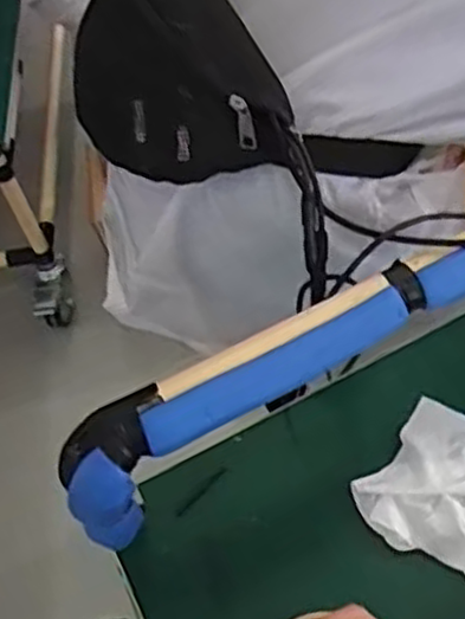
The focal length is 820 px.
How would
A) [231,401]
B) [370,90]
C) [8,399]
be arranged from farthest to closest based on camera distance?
1. [8,399]
2. [370,90]
3. [231,401]

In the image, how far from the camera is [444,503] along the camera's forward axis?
574mm

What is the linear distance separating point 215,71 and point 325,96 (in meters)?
0.085

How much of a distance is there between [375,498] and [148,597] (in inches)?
6.86

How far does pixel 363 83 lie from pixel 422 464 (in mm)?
286

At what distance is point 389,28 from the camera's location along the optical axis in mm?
593

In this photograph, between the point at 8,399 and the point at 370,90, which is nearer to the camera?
the point at 370,90

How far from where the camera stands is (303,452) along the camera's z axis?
0.640m

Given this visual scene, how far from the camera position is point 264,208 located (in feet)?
2.113

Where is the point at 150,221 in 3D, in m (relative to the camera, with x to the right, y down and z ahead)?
(-0.067, -0.072, 0.685)

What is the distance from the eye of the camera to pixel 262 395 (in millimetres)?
534

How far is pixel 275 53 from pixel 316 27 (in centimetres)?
3.8

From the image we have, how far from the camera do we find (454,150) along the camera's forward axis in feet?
2.358

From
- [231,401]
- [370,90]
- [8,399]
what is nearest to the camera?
[231,401]

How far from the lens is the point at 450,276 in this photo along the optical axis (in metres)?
0.554

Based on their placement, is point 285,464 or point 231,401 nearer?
point 231,401

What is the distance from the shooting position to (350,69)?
1.959 feet

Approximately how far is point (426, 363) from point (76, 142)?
0.974 m

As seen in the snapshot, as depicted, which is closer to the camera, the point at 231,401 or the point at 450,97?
the point at 231,401

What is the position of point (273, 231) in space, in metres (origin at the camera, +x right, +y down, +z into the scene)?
(0.034, -0.063, 0.661)

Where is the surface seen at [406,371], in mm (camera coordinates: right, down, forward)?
(141, 50, 659)

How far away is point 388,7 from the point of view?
0.592 metres

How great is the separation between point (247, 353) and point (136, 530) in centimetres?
16.0
